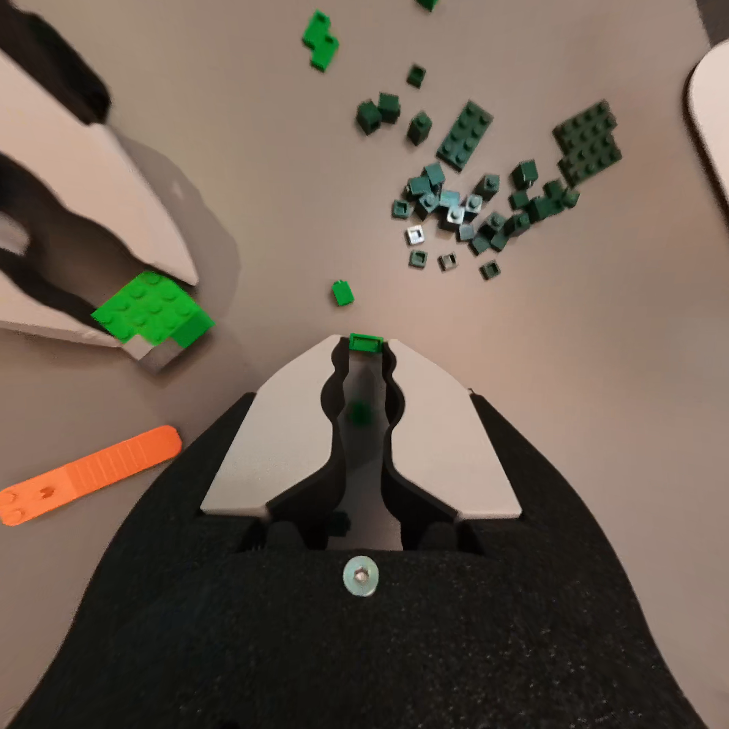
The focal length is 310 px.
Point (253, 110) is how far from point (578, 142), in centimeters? Around 16.6 centimeters.
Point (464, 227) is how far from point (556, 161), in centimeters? Around 6.5 centimeters.
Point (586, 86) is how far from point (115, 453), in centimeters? Around 30.0 centimeters.
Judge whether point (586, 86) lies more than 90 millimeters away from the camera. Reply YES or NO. YES
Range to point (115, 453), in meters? Around 0.137 meters.
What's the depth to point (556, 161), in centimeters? The camera is 16.4 centimeters from point (556, 161).
